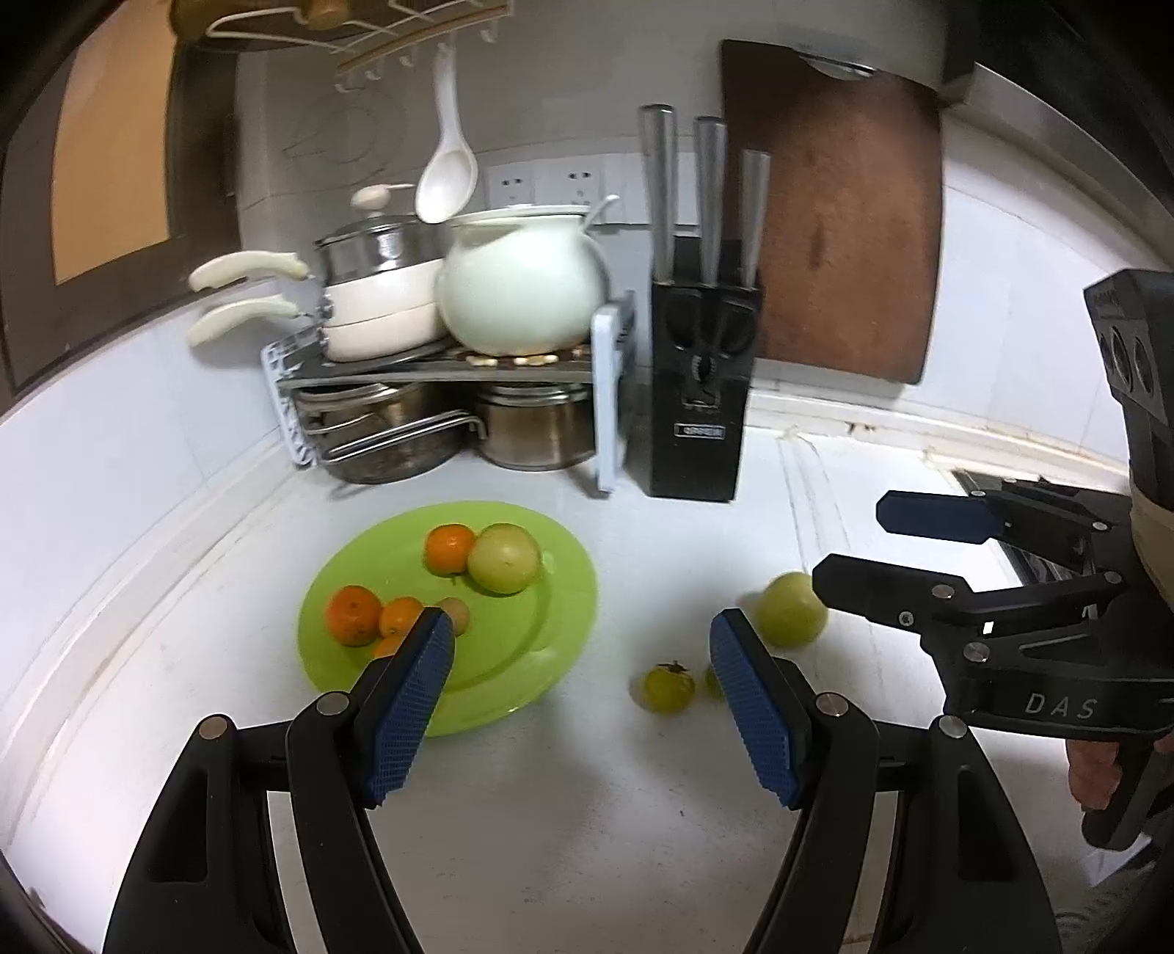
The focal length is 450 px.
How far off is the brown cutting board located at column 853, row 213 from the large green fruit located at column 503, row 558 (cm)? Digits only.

49.1

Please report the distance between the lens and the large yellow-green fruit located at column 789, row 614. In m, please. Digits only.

0.251

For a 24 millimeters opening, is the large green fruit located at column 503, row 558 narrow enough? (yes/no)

No

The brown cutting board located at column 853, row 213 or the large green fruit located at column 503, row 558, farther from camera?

brown cutting board

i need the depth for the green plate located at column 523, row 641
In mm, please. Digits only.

281

